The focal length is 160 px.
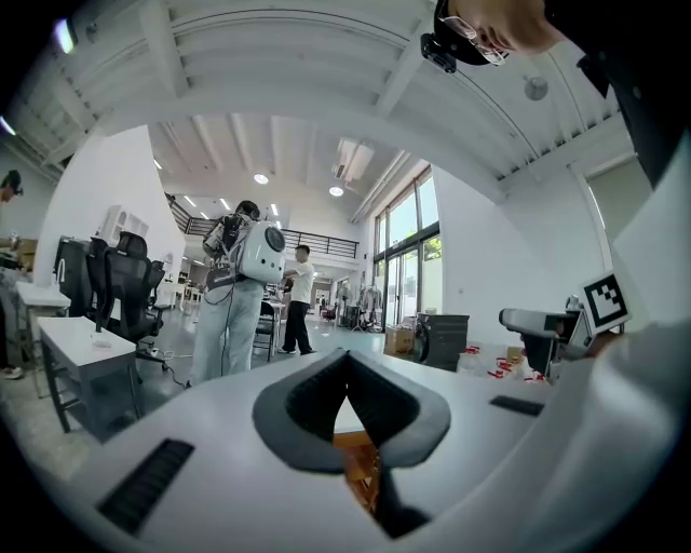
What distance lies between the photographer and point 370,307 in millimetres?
4851

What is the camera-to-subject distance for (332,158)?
4.673 m

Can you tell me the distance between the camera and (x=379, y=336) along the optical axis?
13.885 feet

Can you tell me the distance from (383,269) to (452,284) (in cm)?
304.9

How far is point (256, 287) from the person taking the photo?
40.28 inches

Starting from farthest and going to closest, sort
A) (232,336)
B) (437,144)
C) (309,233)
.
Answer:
(309,233) → (437,144) → (232,336)

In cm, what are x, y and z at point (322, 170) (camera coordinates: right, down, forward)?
(-81.3, -371.1, 522.1)

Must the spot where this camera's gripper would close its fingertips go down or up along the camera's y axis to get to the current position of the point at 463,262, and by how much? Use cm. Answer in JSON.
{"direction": "up", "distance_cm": 22.1}

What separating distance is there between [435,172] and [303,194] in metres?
5.166

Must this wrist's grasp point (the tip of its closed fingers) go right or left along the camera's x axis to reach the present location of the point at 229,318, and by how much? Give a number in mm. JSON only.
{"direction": "left", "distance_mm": 772}

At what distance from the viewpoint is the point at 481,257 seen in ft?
6.240

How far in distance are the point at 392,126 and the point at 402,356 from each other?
302.1 centimetres

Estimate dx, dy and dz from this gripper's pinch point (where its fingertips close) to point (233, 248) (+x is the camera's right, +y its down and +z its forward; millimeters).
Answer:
(-702, -209, 788)

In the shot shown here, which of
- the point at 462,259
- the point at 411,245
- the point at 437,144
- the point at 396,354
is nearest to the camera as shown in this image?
the point at 437,144

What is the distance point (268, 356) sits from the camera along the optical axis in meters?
1.899

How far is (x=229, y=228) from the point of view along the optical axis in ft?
3.059

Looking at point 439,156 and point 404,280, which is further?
point 404,280

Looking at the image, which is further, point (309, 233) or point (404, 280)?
point (309, 233)

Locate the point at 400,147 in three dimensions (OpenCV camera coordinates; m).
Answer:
(0.495, -1.143, 1.214)

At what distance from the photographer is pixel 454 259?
7.779 feet

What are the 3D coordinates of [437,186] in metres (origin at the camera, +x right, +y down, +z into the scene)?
(1.871, -1.772, 2.804)

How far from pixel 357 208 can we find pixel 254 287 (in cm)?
613.3

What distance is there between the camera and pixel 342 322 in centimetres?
587.6

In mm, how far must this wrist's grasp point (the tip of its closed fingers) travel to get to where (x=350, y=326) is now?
5644

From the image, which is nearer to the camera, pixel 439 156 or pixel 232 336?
pixel 232 336

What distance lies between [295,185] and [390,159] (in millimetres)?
3992

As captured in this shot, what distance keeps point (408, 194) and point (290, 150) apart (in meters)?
4.074
